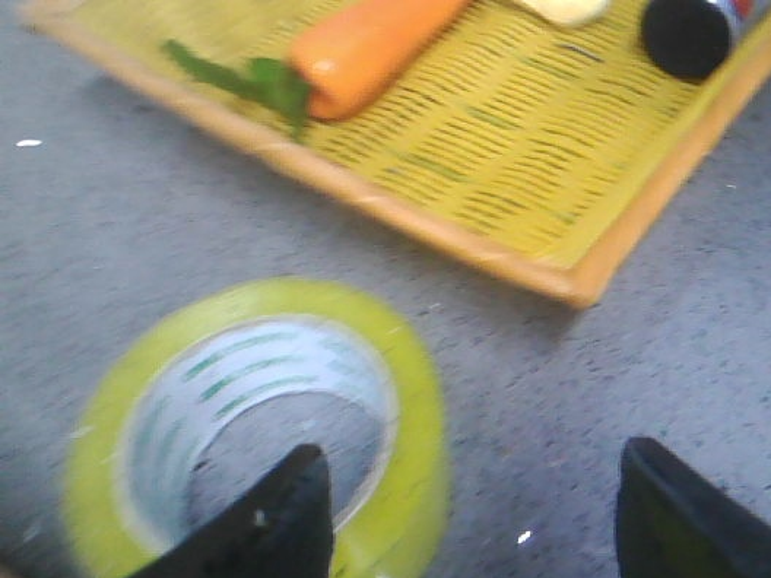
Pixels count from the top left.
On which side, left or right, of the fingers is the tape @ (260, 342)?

left

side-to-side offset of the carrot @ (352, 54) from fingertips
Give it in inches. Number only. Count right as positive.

-1.9

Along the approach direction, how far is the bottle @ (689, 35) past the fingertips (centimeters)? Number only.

26.4

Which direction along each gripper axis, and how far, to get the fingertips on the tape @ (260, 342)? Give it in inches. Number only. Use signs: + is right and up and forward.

(-2.7, -0.8, +5.1)

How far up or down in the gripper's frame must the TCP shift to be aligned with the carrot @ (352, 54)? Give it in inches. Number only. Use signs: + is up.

+2.8

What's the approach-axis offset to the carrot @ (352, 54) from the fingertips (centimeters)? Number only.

24.6

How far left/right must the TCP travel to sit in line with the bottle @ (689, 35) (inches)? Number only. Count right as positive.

+4.2

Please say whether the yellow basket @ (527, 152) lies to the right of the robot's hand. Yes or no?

yes

